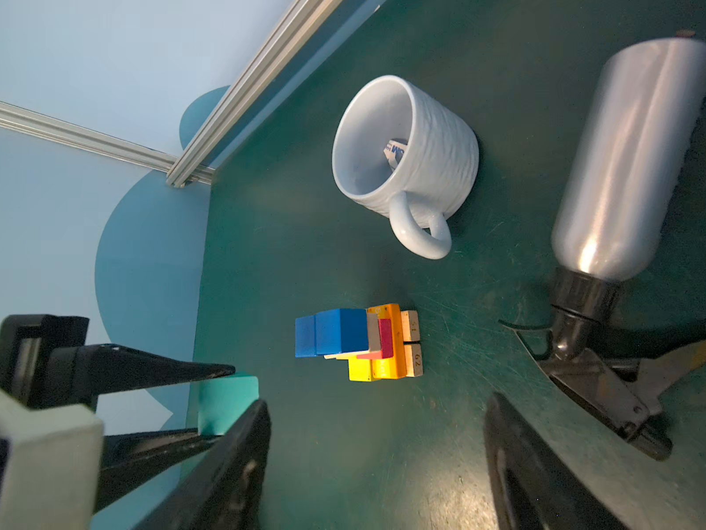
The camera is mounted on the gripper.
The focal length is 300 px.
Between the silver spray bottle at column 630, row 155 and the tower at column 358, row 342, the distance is 0.194 m.
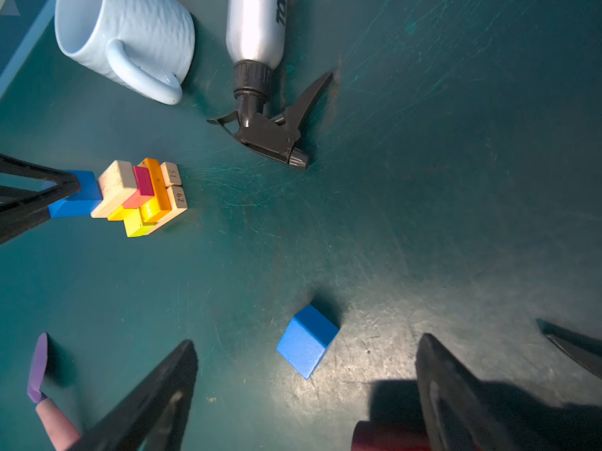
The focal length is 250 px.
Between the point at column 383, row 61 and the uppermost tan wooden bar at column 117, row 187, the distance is 0.248 m.
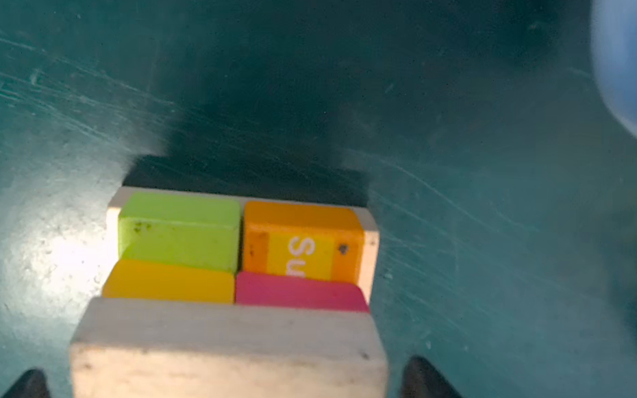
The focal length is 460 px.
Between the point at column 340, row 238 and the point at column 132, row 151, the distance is 0.063 m.
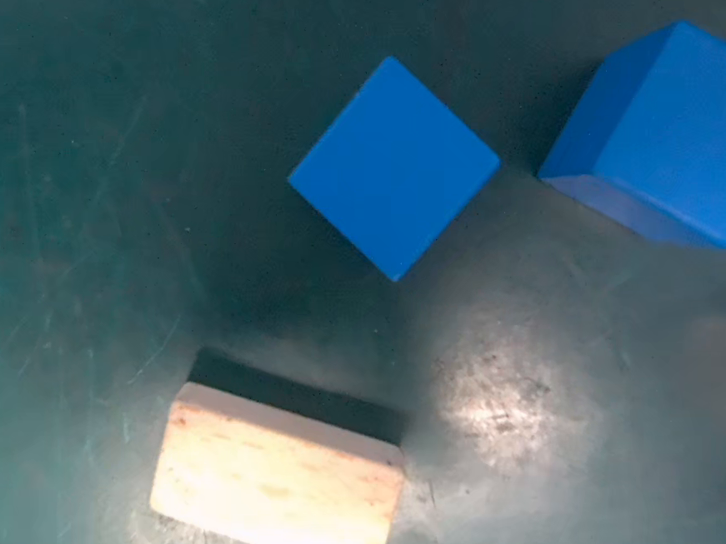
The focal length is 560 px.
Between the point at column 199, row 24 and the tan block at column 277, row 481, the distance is 0.108 m.
